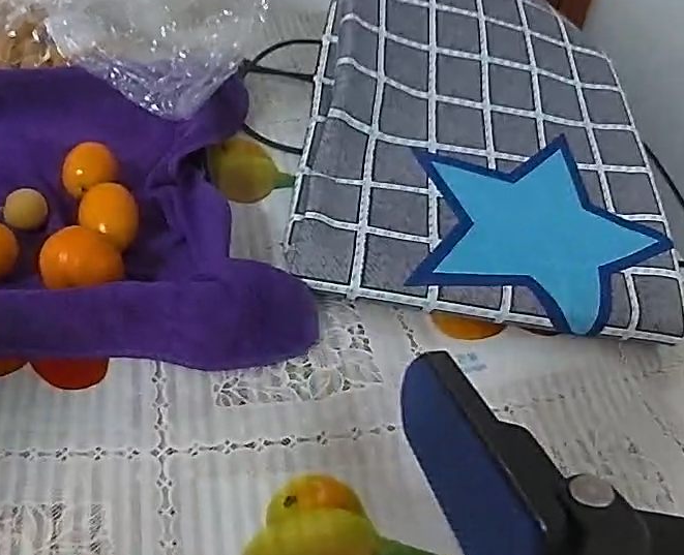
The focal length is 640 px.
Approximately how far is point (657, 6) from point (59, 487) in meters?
0.59

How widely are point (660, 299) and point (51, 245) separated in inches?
12.85

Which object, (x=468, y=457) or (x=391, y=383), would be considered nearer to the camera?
(x=468, y=457)

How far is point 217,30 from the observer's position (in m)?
0.38

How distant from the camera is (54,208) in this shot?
1.083 ft

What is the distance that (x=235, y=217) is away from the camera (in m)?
0.37

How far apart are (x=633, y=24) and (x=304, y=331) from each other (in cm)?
46.5

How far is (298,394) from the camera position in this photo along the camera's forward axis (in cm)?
28.9

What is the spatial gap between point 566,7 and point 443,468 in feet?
2.07

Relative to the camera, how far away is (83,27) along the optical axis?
38.4 cm

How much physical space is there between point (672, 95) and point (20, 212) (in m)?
0.53

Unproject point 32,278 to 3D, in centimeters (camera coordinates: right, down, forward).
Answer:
(-15.5, 0.3, 29.7)

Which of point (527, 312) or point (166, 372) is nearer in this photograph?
point (166, 372)

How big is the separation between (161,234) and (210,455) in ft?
0.43

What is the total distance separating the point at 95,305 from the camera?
262mm

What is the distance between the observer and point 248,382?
0.950 feet

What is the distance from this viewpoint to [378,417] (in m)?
0.29

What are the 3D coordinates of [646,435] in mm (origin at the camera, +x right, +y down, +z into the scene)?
(162, 85, 300)

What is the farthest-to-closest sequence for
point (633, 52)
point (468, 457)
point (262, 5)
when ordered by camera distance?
point (633, 52) → point (262, 5) → point (468, 457)

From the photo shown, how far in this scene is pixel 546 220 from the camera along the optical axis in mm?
367

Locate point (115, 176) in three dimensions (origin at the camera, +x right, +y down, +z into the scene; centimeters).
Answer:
(-12.6, -5.6, 33.9)

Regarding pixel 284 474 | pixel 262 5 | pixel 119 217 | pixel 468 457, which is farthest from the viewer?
pixel 262 5

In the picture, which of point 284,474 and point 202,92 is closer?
point 284,474
